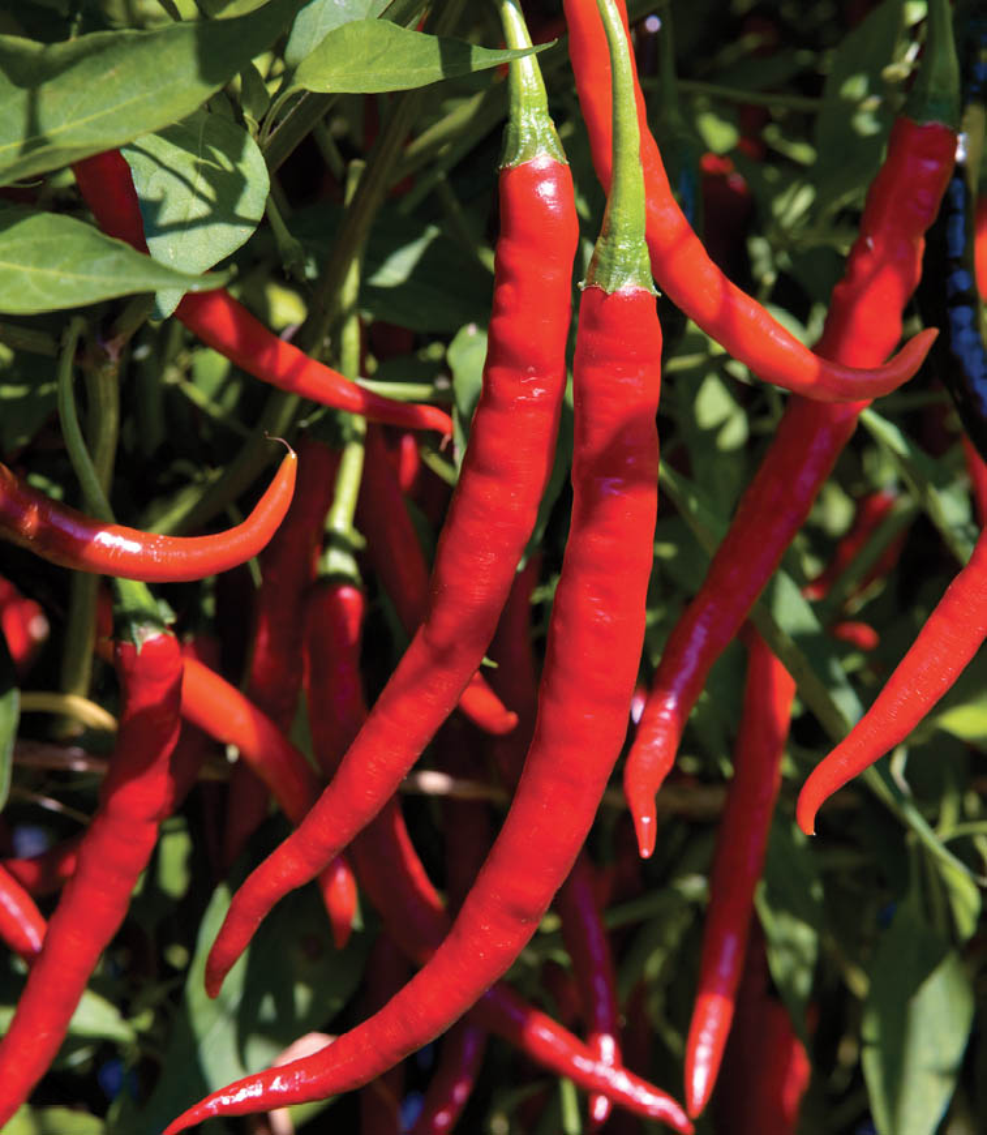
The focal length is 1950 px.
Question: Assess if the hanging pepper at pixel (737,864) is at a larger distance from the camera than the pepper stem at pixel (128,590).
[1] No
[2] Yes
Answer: 2

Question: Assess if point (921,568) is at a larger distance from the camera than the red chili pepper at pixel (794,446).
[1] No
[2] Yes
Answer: 2

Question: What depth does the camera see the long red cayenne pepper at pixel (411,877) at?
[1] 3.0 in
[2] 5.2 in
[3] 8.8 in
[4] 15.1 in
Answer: 4

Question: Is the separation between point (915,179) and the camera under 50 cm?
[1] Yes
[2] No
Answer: 1

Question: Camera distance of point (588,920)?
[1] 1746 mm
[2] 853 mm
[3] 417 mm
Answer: 3

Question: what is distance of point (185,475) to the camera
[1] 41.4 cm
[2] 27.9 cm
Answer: 1

